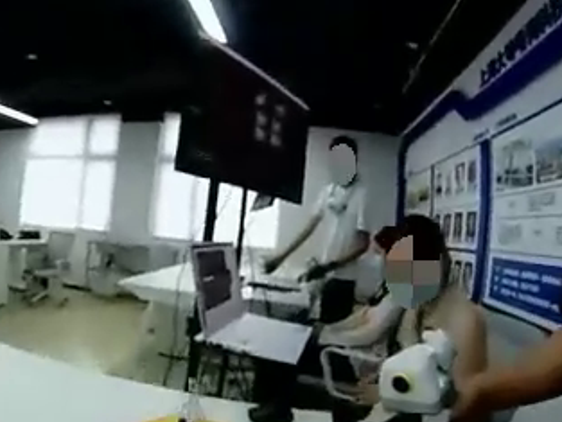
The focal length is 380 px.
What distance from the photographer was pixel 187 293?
2089 millimetres

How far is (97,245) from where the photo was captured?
4619mm

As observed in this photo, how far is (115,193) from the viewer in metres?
4.853

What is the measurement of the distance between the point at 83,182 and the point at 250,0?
3.608 meters

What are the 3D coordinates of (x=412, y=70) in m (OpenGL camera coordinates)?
(1.367, 1.379, -3.480)

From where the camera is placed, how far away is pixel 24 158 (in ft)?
15.682

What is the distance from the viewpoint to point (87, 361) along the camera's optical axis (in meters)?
2.448

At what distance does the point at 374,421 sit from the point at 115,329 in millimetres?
3595

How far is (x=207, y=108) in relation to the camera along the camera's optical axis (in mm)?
850

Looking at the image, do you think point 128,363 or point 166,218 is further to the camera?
point 166,218

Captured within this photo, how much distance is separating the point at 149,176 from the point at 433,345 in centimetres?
500.1

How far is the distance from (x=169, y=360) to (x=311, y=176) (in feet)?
9.657

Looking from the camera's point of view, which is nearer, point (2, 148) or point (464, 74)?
point (464, 74)

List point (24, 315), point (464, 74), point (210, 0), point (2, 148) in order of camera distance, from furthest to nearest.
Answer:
point (2, 148)
point (24, 315)
point (464, 74)
point (210, 0)

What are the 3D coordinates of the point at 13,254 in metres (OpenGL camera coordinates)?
(-3.192, -0.487, -3.745)

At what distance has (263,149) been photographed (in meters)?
1.060

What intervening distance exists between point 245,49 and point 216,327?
9.826 feet

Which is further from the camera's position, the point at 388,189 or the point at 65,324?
the point at 388,189

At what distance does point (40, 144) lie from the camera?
4.844m

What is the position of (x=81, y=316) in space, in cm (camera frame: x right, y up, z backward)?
(-212.6, -115.0, -359.5)

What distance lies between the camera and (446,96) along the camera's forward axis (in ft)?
10.137

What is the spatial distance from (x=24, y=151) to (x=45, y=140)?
16.07 inches

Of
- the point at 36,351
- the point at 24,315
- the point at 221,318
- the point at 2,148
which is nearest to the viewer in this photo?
the point at 221,318
